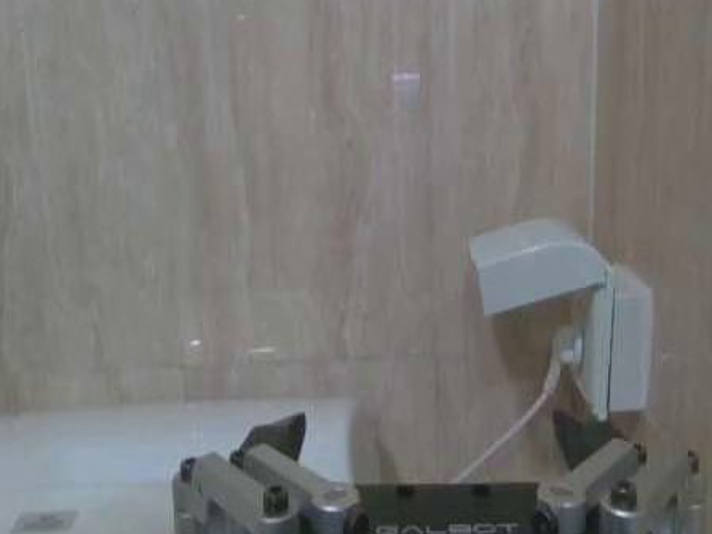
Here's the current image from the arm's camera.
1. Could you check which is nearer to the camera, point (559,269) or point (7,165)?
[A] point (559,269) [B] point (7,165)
[A]
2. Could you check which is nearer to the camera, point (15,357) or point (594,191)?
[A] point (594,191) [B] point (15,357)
[A]
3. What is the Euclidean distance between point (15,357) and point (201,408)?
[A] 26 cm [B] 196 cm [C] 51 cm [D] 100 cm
[A]
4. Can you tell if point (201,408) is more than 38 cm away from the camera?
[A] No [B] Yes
[B]
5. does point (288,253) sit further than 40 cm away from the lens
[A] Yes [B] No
[A]
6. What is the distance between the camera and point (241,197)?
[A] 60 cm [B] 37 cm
[A]
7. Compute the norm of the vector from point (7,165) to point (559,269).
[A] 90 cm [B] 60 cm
[B]
